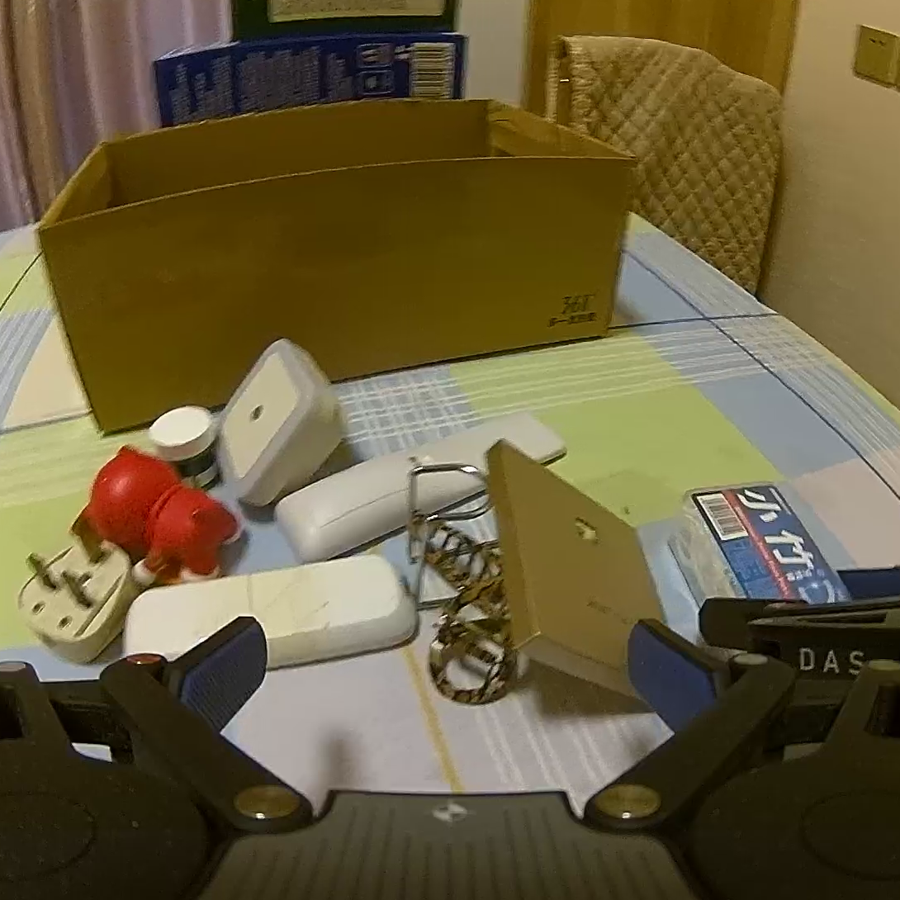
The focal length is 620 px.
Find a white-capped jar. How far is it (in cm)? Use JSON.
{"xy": [181, 433], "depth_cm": 27.2}
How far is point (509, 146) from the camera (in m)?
0.445
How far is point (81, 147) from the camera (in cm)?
113.1
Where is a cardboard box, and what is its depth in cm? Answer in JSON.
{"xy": [382, 236], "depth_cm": 30.1}
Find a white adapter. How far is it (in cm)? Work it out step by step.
Pixel: (281, 426)
Endpoints: (235, 485), (320, 371)
Size in pixels = √((320 - 235)² + (485 - 371)²) = 142 px
Real size ≈ 6.3 cm
Depth = focal length × real size / size in pixels = 620 × 6.3 / 142 = 27.5 cm
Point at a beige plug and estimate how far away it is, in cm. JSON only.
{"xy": [75, 598], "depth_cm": 20.7}
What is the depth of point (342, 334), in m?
0.333
